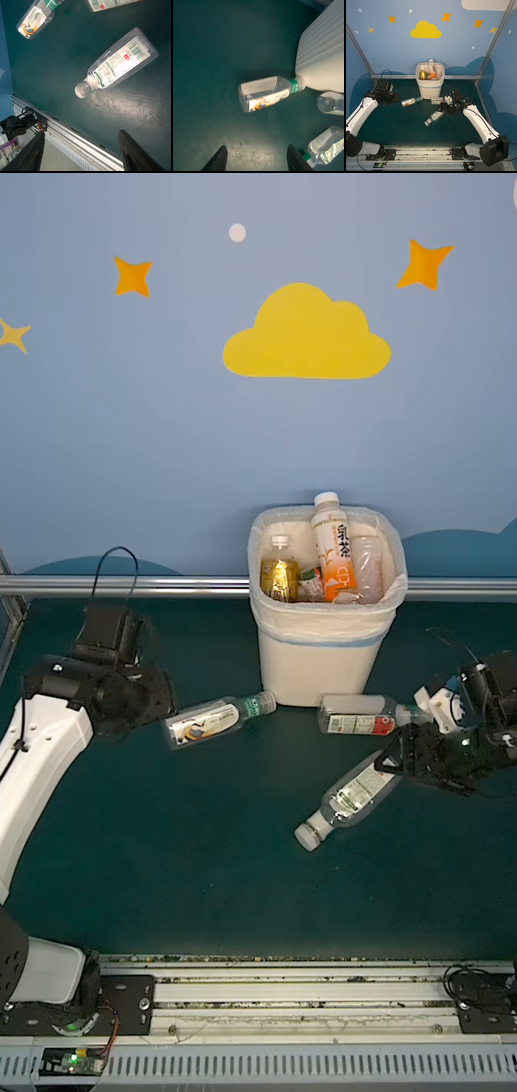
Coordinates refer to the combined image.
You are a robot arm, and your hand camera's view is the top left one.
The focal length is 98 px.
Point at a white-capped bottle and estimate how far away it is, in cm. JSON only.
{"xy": [117, 63], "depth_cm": 18.4}
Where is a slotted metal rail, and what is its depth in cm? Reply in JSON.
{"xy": [75, 144], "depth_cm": 38.6}
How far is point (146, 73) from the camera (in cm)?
20.6
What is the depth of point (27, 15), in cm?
30.7
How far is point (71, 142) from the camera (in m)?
0.40
